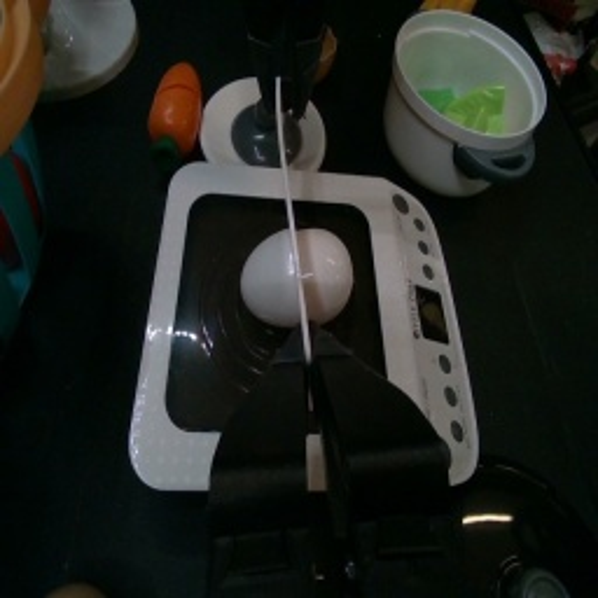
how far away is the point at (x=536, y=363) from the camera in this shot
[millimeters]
About 273 millimeters from the camera.
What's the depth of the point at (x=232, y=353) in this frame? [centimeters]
20.8 centimeters, roughly.
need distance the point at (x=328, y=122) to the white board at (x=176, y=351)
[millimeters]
Roughly 230 millimeters in a straight line.
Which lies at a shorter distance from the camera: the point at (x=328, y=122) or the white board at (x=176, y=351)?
Should be the white board at (x=176, y=351).
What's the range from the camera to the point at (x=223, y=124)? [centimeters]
That's 30.3 centimeters.
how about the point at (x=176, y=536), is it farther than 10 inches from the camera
No
